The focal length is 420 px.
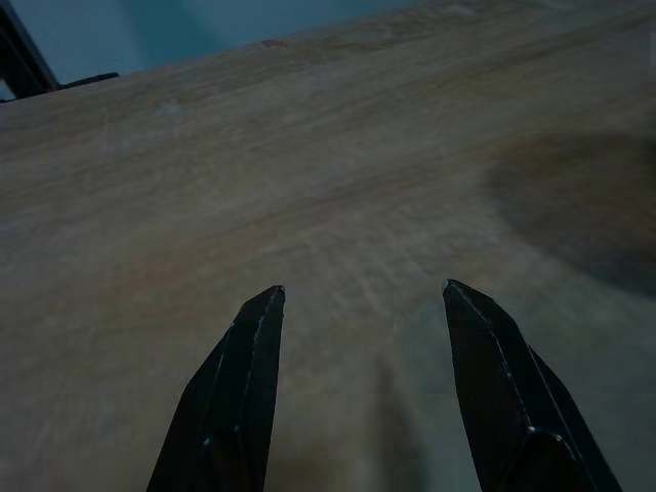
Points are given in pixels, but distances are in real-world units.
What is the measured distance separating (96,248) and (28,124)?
0.562 ft

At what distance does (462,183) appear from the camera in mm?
236

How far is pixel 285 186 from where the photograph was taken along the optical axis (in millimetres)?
246

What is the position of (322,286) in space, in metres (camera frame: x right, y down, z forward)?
(-0.004, 0.020, 0.191)

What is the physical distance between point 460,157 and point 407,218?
6.4cm

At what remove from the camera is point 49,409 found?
0.519ft

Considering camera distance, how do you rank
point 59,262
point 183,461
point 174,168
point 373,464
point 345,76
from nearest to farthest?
1. point 183,461
2. point 373,464
3. point 59,262
4. point 174,168
5. point 345,76

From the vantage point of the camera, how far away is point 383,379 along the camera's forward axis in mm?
157

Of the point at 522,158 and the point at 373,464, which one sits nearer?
the point at 373,464

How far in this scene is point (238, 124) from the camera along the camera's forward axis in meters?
0.298

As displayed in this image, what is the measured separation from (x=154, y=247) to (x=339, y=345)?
0.114 metres

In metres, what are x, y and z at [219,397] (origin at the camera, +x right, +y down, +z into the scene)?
(-0.019, 0.026, 0.070)

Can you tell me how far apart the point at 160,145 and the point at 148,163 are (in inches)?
0.85

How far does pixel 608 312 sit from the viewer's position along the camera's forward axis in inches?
6.74

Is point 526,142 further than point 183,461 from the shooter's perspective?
Yes

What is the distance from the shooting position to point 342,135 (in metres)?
0.278

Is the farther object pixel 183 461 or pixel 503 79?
pixel 503 79

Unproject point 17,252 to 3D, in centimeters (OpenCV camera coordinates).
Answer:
(-16.7, 0.6, 22.2)

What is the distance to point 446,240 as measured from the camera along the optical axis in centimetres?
20.6

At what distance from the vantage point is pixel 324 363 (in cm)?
16.3

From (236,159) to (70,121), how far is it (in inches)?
5.96

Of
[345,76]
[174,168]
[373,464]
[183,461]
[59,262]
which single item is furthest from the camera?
[345,76]

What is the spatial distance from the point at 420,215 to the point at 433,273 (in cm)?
3.9
